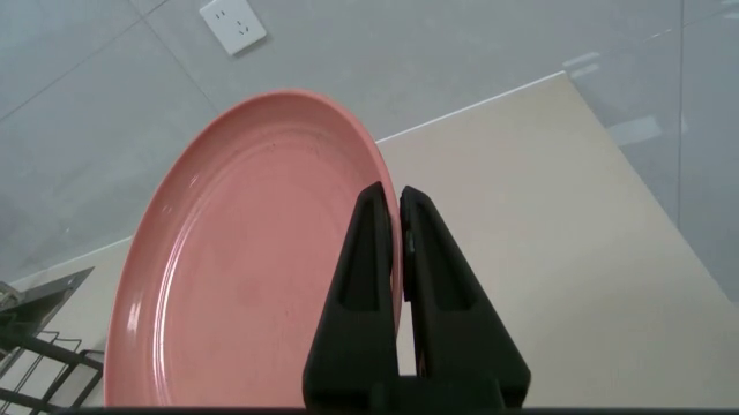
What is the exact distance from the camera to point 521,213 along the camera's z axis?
43.9cm

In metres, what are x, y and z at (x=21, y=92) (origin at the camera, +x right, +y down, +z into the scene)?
(-0.677, -0.230, 0.738)

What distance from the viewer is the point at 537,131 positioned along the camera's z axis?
0.534 m

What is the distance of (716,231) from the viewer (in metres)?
0.808

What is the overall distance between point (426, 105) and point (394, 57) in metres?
0.108

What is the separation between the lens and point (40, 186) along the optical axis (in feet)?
3.049

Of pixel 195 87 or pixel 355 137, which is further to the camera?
pixel 195 87

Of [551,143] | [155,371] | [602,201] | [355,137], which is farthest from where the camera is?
[551,143]

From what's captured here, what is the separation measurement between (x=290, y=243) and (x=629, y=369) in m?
0.284

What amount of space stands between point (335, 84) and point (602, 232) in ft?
1.591

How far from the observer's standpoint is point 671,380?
0.263 metres

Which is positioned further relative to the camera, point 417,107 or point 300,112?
point 417,107

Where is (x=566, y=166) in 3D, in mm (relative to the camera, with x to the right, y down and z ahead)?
(249, -52, 458)

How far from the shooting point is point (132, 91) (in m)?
0.716

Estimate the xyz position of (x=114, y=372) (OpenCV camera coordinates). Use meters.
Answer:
(-0.111, 0.074, 0.167)

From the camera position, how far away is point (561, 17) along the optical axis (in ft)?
1.836

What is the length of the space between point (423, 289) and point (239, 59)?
0.674 m

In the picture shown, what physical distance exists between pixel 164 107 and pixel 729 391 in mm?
863

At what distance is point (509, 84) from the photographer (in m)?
0.639

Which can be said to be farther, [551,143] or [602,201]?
[551,143]

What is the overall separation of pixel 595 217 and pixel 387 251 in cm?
37.5

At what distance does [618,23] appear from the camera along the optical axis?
0.557 metres

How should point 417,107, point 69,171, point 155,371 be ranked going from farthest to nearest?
point 69,171, point 417,107, point 155,371
